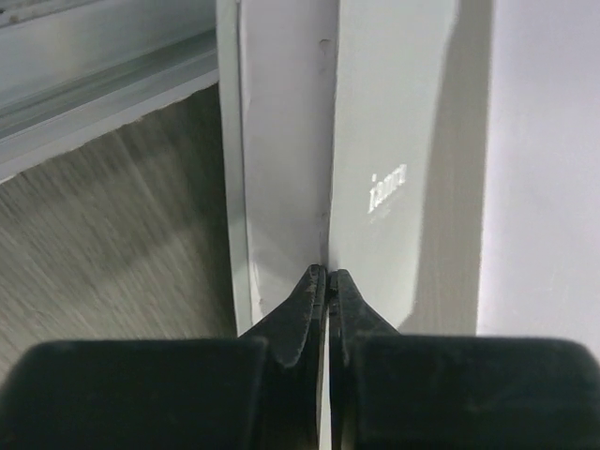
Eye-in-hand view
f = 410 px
Prompt: Is the surface at (68, 119) or is the surface at (511, 370) the farther one from the camera?
Response: surface at (68, 119)

Prompt: State how much farther from the camera the surface at (477, 31) is than the surface at (218, 336). Measure in centimetres. Just the number.
Response: 11.3

Prompt: Is the surface at (455, 400) set back farther from the camera than the surface at (547, 82)?
Response: no

Prompt: Along the viewing direction, how far away is the surface at (457, 41), in centimetres? Just the number.
Response: 31.0

Prompt: Straight-line distance, the surface at (68, 119) to the surface at (511, 370), in centimetres? Just the number.
Response: 16.1

